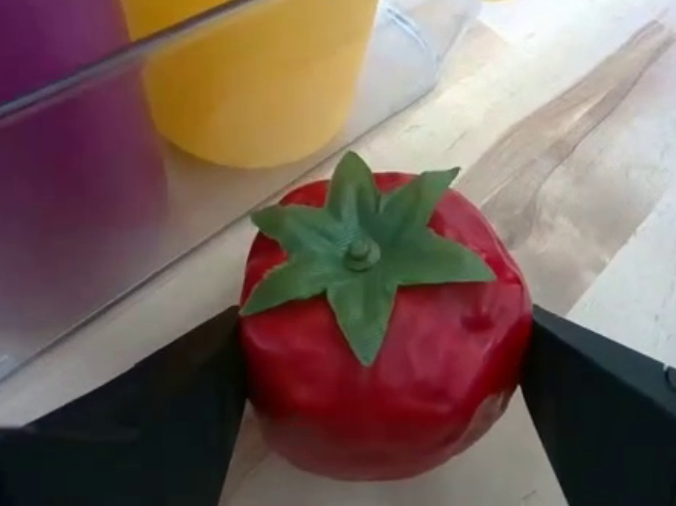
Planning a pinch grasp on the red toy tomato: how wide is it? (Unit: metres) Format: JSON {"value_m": 0.052}
